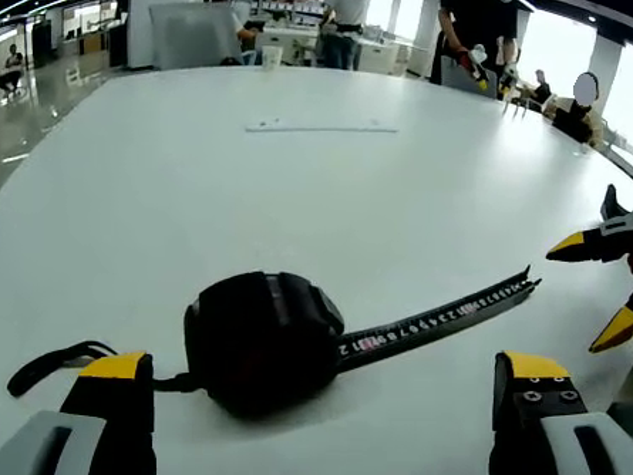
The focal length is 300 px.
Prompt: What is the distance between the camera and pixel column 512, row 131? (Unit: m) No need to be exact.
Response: roughly 0.82 m

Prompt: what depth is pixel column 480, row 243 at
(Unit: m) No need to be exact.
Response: roughly 0.33 m

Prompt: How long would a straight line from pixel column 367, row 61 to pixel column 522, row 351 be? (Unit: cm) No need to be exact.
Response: roughly 366 cm

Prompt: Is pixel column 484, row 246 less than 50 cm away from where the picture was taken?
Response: yep

